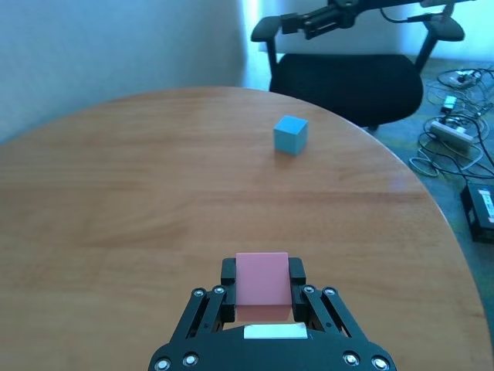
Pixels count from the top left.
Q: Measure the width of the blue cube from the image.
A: About 1.5 inches
